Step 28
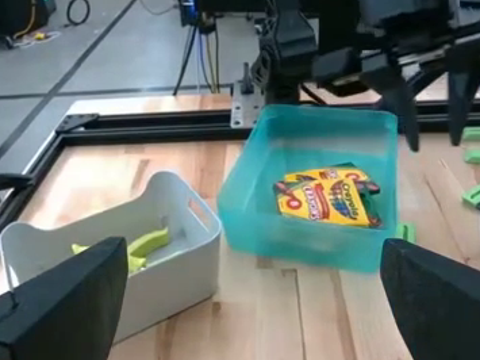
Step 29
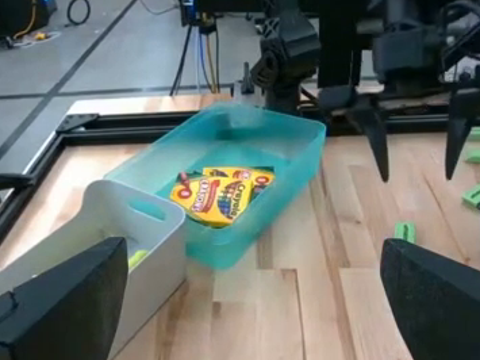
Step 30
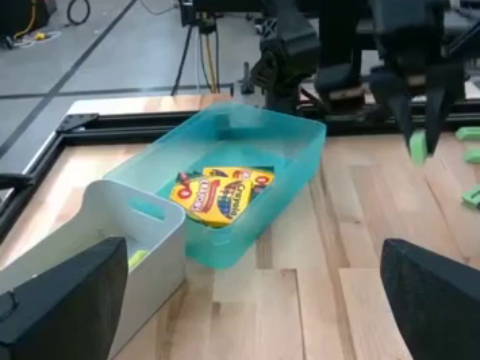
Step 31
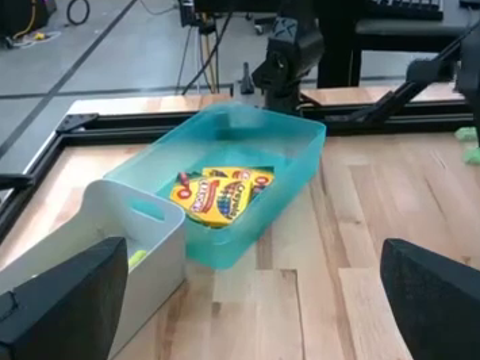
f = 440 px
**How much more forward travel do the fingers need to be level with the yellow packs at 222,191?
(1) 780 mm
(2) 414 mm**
(2)

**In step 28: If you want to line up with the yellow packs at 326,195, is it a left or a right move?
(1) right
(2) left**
(1)

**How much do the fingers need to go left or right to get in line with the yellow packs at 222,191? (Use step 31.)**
Left by 2 mm

